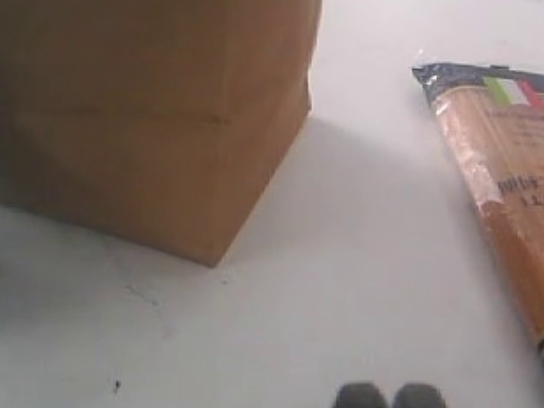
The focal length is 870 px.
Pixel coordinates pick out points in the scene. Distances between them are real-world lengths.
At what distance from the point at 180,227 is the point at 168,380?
0.215ft

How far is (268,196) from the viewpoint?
415 mm

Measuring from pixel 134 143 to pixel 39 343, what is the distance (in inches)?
3.17

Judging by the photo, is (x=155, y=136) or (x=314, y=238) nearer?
(x=155, y=136)

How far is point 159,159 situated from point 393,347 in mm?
119

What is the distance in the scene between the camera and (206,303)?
352 millimetres

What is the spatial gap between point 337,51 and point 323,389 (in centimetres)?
27.5

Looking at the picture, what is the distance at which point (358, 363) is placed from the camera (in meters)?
0.34

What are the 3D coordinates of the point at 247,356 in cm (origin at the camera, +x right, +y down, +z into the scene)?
(-0.9, 5.8, 33.3)

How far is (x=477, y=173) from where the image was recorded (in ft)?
1.42

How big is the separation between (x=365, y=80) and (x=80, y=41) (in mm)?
243

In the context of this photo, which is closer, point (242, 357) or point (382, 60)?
point (242, 357)

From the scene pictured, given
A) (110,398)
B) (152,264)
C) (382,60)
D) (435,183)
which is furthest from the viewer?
(382,60)

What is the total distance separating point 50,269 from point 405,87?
0.26m

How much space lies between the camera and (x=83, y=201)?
36.1 centimetres

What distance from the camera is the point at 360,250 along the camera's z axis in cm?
39.3

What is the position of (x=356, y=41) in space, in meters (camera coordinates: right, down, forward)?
(0.055, -0.106, 0.561)

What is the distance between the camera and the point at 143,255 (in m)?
0.37

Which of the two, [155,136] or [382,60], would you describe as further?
[382,60]

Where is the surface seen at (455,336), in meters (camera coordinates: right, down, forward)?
(0.077, 0.056, 0.358)

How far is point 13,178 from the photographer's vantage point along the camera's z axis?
36.4 centimetres

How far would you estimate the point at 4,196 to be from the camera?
373mm

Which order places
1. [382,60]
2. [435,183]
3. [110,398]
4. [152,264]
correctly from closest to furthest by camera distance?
[110,398] → [152,264] → [435,183] → [382,60]
